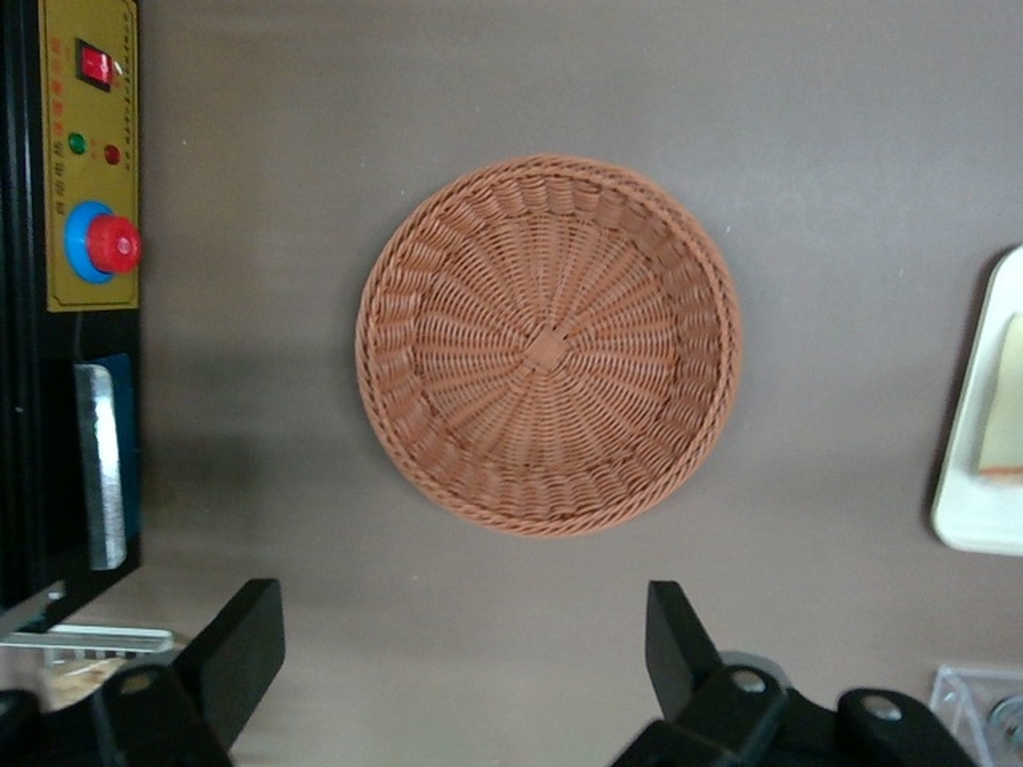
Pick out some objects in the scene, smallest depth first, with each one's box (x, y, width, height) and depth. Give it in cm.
black control box: [0, 0, 142, 636], 42.0 cm
round wicker basket: [356, 155, 384, 382], 51.5 cm
white tray: [933, 248, 90, 306], 54.6 cm
clear plastic container: [0, 625, 176, 86], 57.4 cm

